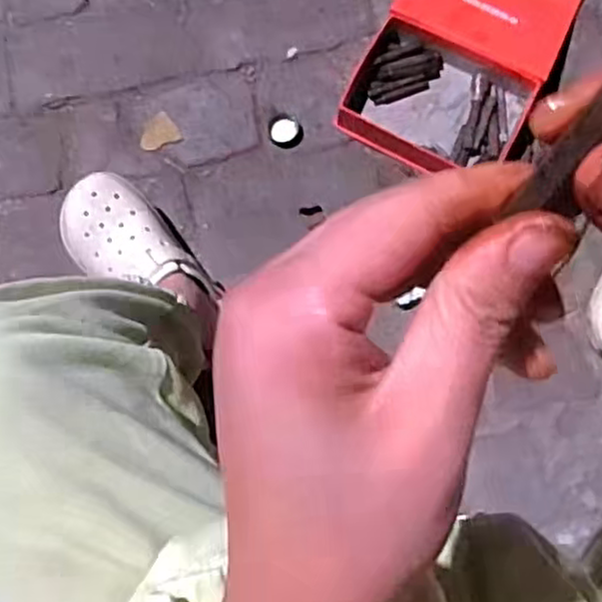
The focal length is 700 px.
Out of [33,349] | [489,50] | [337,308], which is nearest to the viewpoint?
[337,308]

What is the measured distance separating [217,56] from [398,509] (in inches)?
33.18

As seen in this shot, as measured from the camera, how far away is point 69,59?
906 mm

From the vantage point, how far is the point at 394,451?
0.16m

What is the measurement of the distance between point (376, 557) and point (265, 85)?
80.8cm

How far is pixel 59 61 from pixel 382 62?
1.390ft

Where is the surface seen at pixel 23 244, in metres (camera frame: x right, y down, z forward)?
(-0.337, -0.070, 0.850)

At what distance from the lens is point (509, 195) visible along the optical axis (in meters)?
0.17

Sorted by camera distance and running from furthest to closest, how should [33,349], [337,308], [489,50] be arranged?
[489,50] > [33,349] > [337,308]

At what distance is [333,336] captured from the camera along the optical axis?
0.498 feet

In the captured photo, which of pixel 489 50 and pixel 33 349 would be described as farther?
pixel 489 50

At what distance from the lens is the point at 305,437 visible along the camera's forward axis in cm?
15.0

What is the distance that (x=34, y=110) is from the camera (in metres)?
0.90

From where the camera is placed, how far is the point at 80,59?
2.974ft

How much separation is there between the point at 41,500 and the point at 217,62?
0.70 meters

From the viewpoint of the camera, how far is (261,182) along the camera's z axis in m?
0.89

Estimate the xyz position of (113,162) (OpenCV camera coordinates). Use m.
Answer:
(-0.234, -0.173, 0.866)

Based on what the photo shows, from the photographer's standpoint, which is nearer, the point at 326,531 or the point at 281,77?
the point at 326,531

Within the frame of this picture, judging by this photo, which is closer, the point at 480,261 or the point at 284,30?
the point at 480,261

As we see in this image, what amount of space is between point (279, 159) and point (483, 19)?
31.2 cm

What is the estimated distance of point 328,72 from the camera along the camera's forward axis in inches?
35.62

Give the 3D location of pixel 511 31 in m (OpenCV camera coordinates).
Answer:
(0.265, -0.339, 0.869)

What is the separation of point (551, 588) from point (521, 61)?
67.3cm
